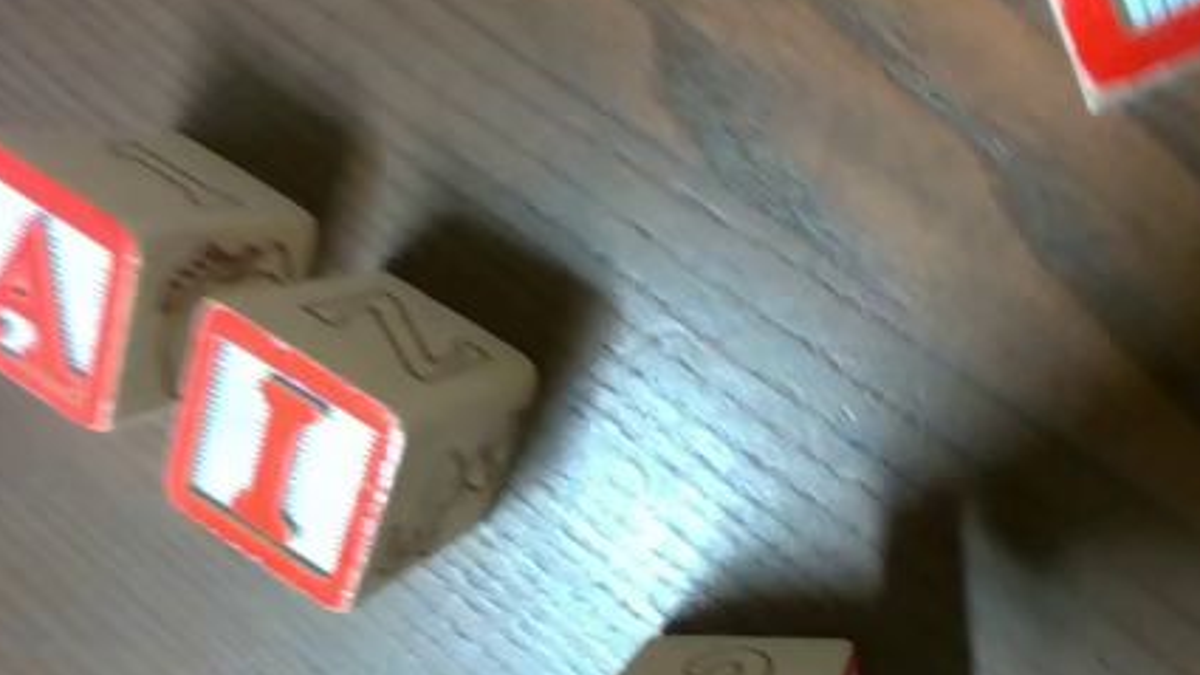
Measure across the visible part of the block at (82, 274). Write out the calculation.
Real size ≈ 4.0 cm
Opposite edges: (12, 380), (177, 134)
Size in the image = √((177 − 12)² + (380 − 134)²) = 296 px
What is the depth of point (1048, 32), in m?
0.097
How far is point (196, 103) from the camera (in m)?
0.133
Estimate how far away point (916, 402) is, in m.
0.113
